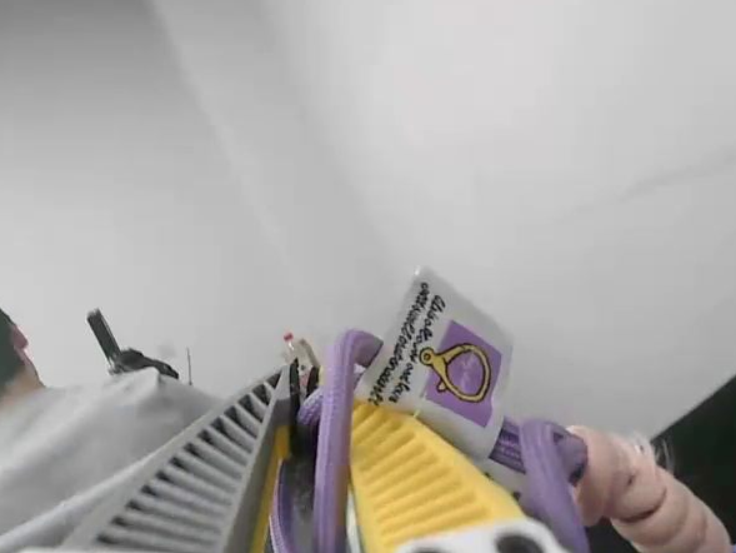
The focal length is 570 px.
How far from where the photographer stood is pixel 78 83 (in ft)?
4.930

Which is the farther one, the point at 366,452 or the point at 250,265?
the point at 250,265

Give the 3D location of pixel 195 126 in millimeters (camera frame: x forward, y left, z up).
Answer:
(1549, 474, 410)

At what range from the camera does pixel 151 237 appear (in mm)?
1554

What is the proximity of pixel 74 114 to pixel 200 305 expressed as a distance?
2.001 feet

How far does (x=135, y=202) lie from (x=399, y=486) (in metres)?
1.607

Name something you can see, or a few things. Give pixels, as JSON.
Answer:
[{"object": "paper tag", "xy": [442, 362]}]

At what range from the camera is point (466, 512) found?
0.275ft

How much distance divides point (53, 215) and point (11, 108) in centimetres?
29.8

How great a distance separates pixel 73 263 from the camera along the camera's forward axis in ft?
5.026

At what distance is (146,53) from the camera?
1.516 metres

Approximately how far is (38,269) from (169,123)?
0.533m

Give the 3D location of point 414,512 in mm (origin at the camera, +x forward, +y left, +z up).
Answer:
(85, -7, -35)

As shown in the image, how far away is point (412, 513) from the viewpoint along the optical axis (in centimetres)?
8.5

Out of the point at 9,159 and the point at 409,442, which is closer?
the point at 409,442

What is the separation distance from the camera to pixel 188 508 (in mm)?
85

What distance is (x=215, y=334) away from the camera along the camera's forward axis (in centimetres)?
159.1
